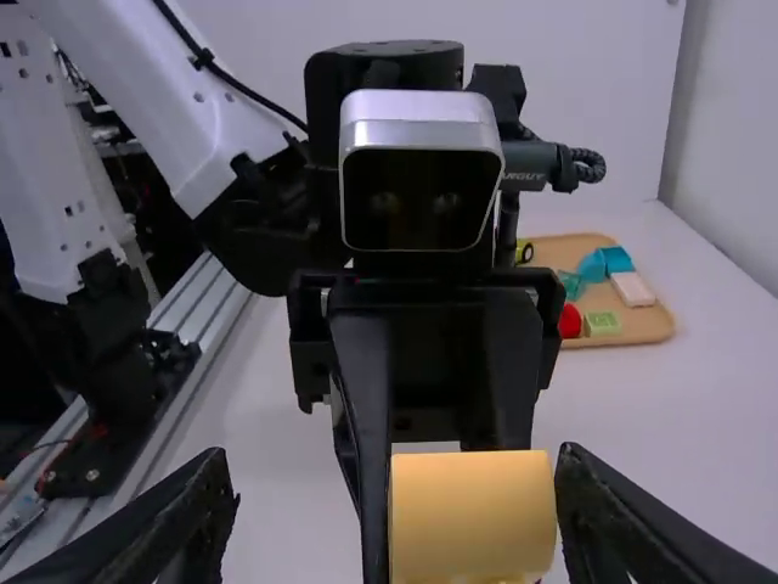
Checking: how far is the yellow block at (471, 514) from my camera right now? Roughly is fine. 9 cm
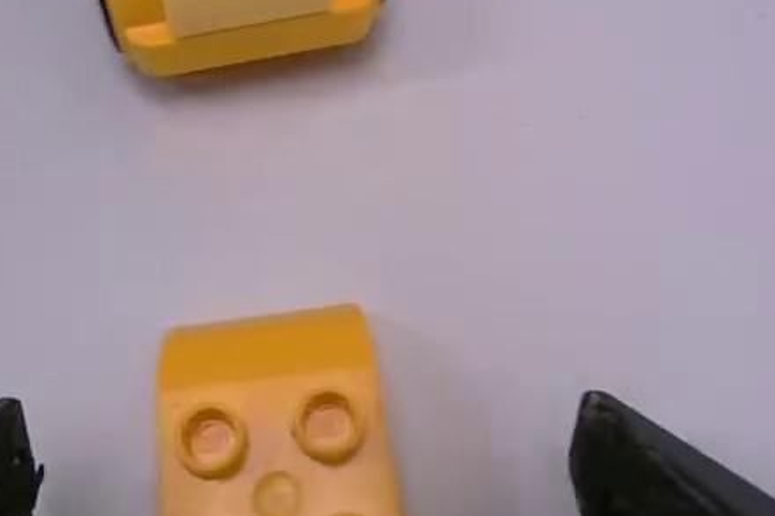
Checking: how far is the yellow block at (279, 473) from my camera right now? Roughly is fine. 9 cm
